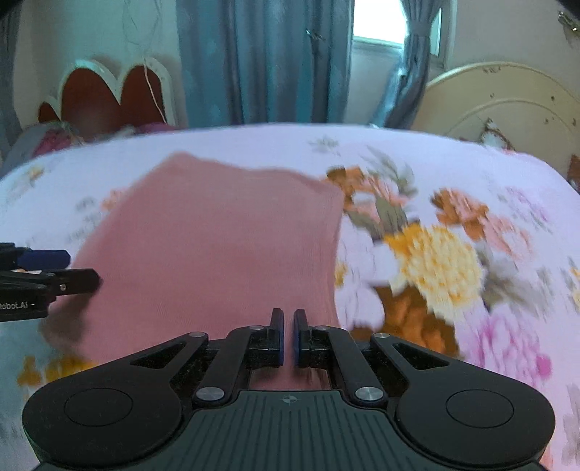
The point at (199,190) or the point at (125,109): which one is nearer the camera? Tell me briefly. The point at (199,190).
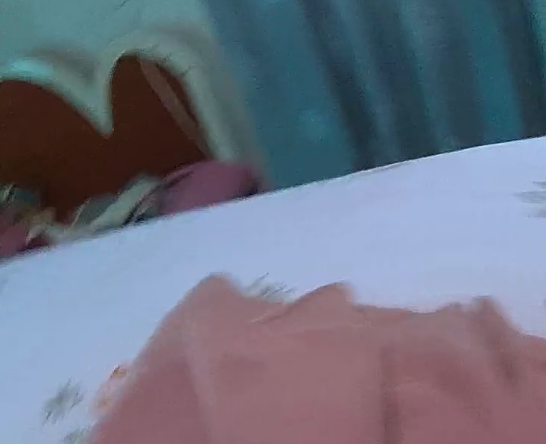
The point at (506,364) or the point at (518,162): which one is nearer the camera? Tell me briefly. The point at (506,364).
